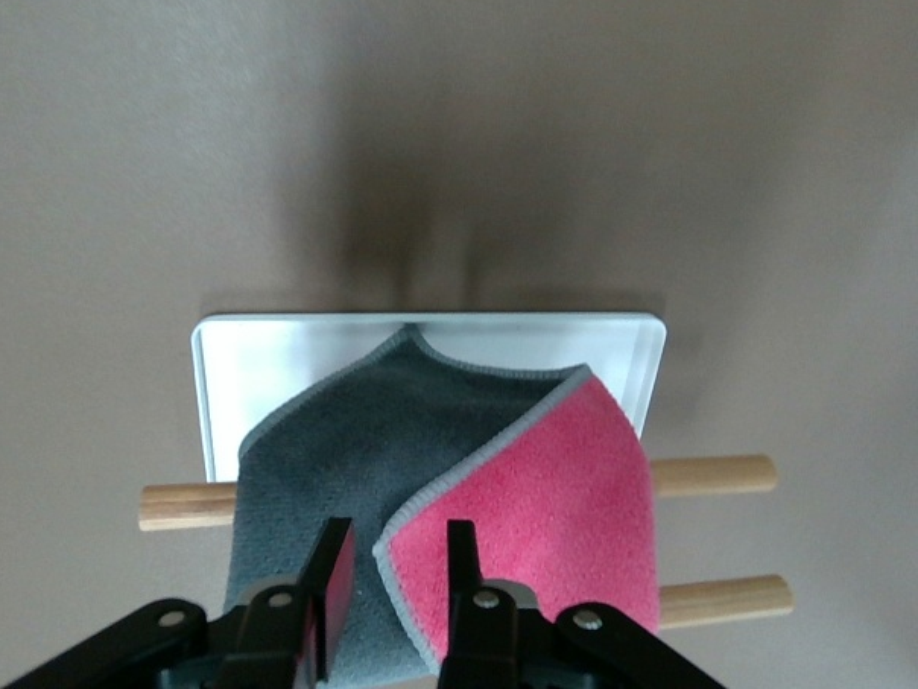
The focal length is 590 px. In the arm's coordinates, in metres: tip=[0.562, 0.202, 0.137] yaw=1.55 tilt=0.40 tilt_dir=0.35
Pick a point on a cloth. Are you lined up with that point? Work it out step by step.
Cloth: pixel (464, 476)
Going straight down, the gripper lands at: (384, 444)
Gap right in the image ~ 0.026 m
Gap up in the image ~ -0.005 m
Image right, in the arm's axes = (cos(yaw), sin(yaw)) = (cos(1.55), sin(1.55)) = (0.021, 1.000)
Image up, in the arm's axes = (-sin(yaw), cos(yaw)) = (-1.000, 0.021)
Move = gap right * image right + gap up * image up = 0.026 * (0.021, 1.000) + (-0.005) * (-1.000, 0.021) = (0.006, 0.026) m
Goal = tip + move = (0.562, 0.202) + (0.006, 0.026) = (0.568, 0.228) m
Length of the move = sqrt(0.006**2 + 0.026**2) = 0.027 m
Lined up (within 0.02 m)? 0.027 >= 0.02, so no
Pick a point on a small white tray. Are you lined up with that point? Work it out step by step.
Small white tray: pixel (274, 364)
Going straight down, the gripper lands at: (384, 444)
Gap right in the image ~ -0.048 m
Gap up in the image ~ -0.015 m, ignoring height (the point only appears above the landing spot because of the viewpoint)
Image right, in the arm's axes = (cos(yaw), sin(yaw)) = (cos(1.55), sin(1.55)) = (0.021, 1.000)
Image up, in the arm's axes = (-sin(yaw), cos(yaw)) = (-1.000, 0.021)
Move = gap right * image right + gap up * image up = -0.048 * (0.021, 1.000) + (-0.015) * (-1.000, 0.021) = (0.014, -0.048) m
Goal = tip + move = (0.562, 0.202) + (0.014, -0.048) = (0.576, 0.154) m
Length of the move = sqrt(0.014**2 + (-0.048)**2) = 0.050 m
Lined up (within 0.02 m)? 0.050 >= 0.02, so no
